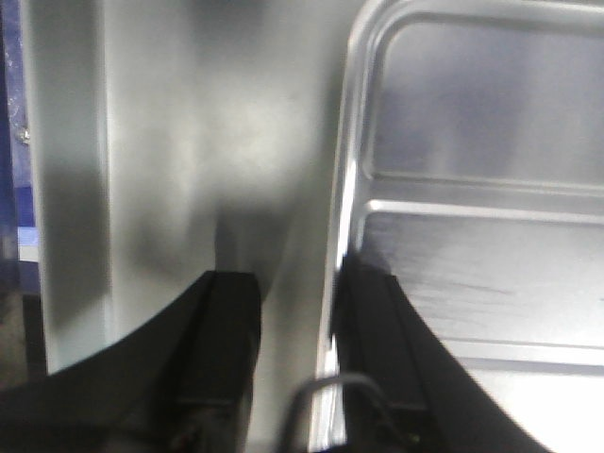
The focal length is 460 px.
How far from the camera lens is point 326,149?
120 mm

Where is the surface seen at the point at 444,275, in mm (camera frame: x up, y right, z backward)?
(-19, 42, -127)

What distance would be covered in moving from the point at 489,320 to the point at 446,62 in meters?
0.071

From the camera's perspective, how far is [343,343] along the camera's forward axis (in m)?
0.107

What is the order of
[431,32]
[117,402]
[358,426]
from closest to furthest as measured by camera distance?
[117,402] → [358,426] → [431,32]

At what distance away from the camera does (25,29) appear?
9.8 cm

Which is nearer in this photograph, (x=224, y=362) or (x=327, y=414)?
(x=224, y=362)

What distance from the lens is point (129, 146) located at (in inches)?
4.82

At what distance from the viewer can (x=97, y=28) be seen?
11.3cm

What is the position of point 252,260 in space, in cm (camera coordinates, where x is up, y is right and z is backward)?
(-1.5, -1.1, -13.0)

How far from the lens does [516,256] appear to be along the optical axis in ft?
0.409

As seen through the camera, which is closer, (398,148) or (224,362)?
(224,362)

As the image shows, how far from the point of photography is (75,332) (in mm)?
126

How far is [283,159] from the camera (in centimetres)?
12.1

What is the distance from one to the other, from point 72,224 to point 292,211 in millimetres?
56

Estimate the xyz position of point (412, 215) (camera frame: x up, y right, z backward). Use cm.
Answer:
(-0.3, 3.2, -12.2)

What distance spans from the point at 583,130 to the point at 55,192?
12.8cm

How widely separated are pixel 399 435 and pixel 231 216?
0.073 metres

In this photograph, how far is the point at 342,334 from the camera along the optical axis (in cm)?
10.7

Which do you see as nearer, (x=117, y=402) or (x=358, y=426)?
(x=117, y=402)

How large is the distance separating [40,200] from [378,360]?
83 millimetres

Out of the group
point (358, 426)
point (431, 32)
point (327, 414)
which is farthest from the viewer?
point (327, 414)
